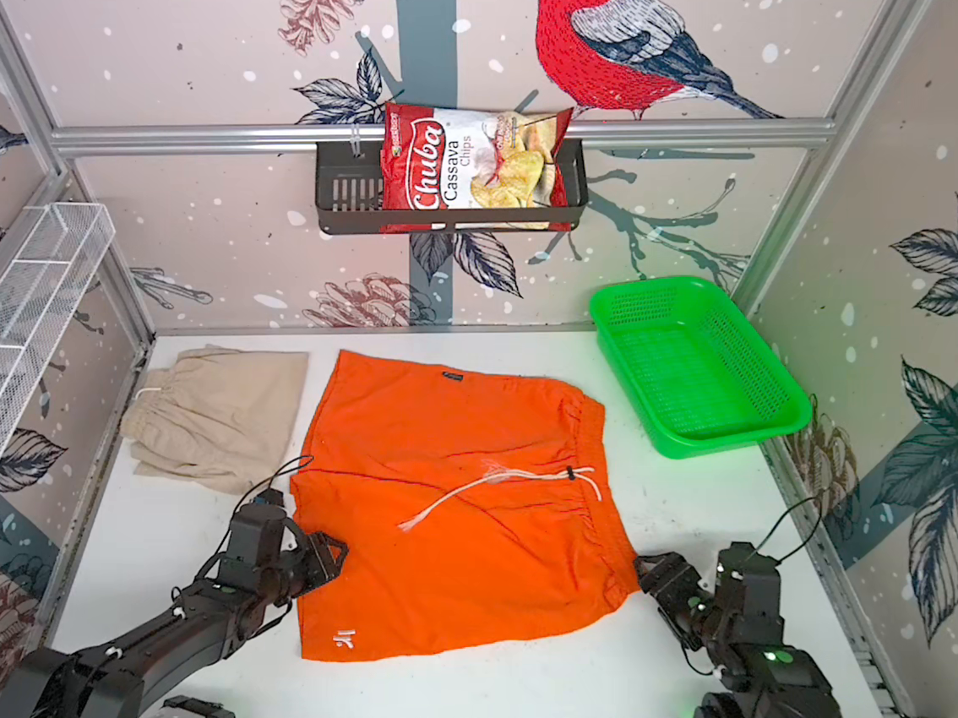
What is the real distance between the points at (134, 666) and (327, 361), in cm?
74.2
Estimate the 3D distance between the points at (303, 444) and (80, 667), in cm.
60.9
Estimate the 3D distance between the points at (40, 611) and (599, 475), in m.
0.892
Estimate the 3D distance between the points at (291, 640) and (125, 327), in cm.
72.0
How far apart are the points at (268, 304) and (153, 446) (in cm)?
36.2
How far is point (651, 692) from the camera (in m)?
0.839
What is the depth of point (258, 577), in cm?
69.8
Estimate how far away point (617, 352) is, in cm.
107.2
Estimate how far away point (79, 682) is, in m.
0.468
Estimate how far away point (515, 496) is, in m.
0.991
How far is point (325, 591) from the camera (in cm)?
89.7
